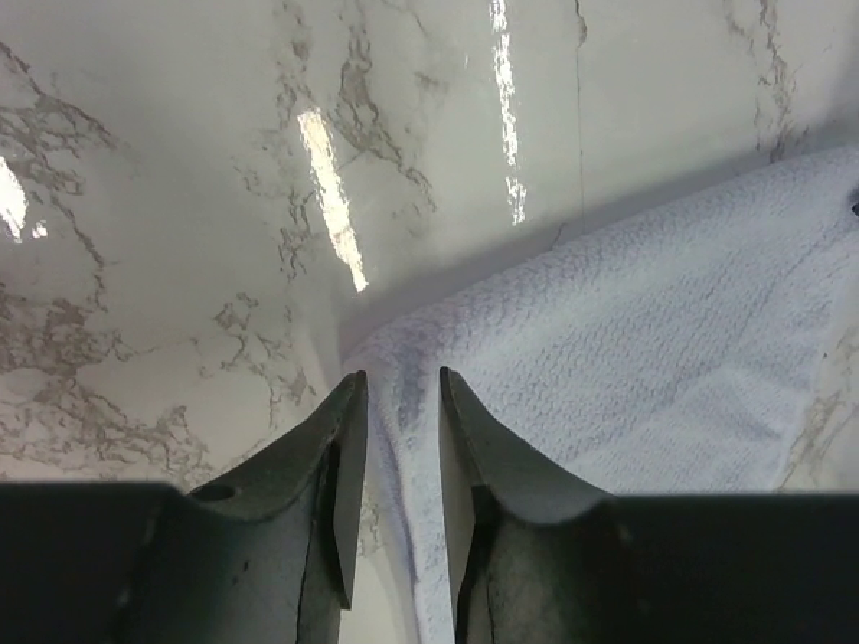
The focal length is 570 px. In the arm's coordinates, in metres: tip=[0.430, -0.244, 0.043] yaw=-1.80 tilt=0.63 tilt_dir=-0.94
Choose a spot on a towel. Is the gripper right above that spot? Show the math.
Towel: at (629, 337)
Where the gripper would land: (358, 334)
Offset right in the picture ≈ 0.110 m
Offset up in the picture ≈ -0.023 m
Picture right, in the arm's axes = (cos(yaw), sin(yaw)) = (cos(-1.80), sin(-1.80)) = (-0.227, -0.974)
Picture up, in the arm's axes = (-sin(yaw), cos(yaw)) = (0.974, -0.227)
Move = offset right * picture right + offset up * picture up = 0.110 * (-0.227, -0.974) + (-0.023) * (0.974, -0.227) = (-0.047, -0.102) m
Target = tip + move = (0.430, -0.244) + (-0.047, -0.102) = (0.383, -0.346) m
Distance to move = sqrt((-0.047)^2 + (-0.102)^2) = 0.112 m
Lined up (within 0.02 m)? 0.112 >= 0.02, so no
